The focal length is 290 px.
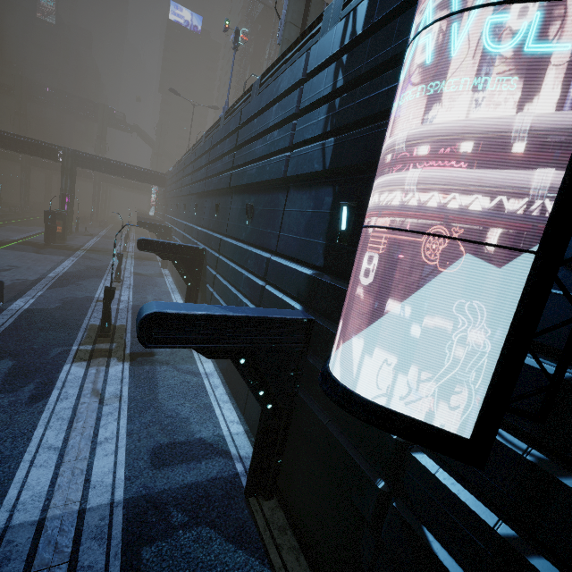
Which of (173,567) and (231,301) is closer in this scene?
(173,567)

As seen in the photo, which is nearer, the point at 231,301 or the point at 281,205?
the point at 281,205

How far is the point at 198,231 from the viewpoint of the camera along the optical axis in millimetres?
19297

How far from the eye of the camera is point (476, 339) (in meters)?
3.59

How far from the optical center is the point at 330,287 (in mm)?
6227

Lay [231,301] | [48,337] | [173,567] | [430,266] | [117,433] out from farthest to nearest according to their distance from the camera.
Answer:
1. [48,337]
2. [231,301]
3. [117,433]
4. [173,567]
5. [430,266]

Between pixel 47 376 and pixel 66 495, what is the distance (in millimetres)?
5529

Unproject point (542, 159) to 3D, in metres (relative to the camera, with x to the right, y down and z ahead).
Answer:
(2.98, -1.47, 3.32)

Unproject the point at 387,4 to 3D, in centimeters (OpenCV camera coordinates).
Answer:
(195, -541, 551)

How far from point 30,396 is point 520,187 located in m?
13.3

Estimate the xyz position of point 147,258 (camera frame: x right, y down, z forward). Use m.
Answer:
(-18.05, -3.56, 37.38)

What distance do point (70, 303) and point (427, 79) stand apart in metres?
20.5

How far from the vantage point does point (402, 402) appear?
439 cm

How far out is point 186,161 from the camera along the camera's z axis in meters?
27.9

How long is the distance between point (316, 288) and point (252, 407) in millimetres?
5363

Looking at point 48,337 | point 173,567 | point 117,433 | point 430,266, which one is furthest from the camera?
point 48,337

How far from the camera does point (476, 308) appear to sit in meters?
3.79

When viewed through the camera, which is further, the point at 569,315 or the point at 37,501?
the point at 37,501

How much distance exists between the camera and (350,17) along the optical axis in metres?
6.51

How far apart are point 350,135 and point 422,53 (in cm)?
172

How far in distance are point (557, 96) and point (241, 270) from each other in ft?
31.5

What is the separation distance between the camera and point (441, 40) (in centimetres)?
455

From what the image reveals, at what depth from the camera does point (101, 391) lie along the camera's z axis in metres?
10.2
